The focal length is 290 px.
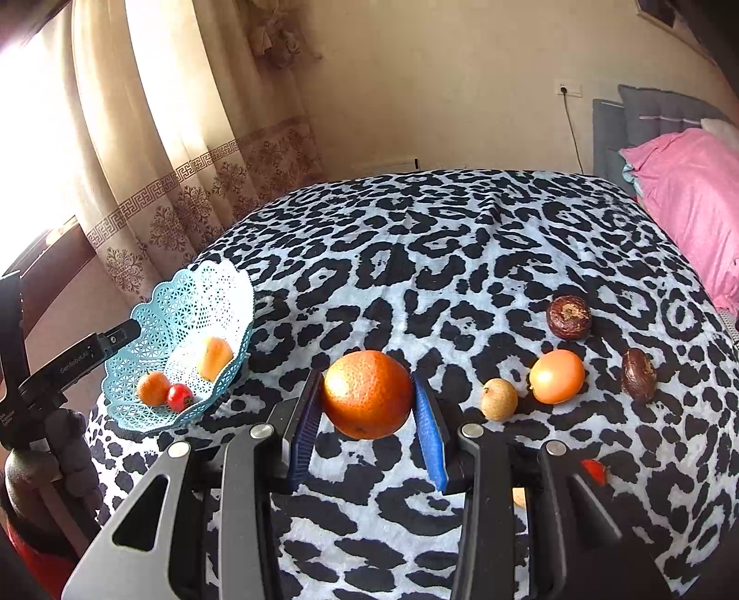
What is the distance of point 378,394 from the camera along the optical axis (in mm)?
102

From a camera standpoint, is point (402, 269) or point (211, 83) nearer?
point (402, 269)

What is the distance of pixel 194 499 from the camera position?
5.3 centimetres

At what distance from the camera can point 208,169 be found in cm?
80.8

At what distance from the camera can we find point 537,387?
161 millimetres

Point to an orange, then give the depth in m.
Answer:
[366, 393], 0.102 m

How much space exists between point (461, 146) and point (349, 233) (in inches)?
54.84

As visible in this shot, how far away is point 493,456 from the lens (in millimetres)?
65

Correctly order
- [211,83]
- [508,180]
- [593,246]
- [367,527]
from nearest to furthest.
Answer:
1. [367,527]
2. [593,246]
3. [508,180]
4. [211,83]

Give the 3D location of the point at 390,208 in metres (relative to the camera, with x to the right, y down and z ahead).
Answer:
(0.035, -0.146, 0.414)

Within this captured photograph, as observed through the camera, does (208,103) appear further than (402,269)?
Yes

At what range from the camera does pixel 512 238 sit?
295 mm

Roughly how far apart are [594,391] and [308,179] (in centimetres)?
167.6

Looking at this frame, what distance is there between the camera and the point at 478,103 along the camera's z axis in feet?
3.844

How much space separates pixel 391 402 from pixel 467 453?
3.8 centimetres

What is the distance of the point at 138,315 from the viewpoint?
11.01 inches

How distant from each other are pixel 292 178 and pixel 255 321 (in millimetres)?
1287

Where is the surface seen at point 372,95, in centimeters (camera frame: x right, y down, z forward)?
(3.3, -117.4, 127.9)
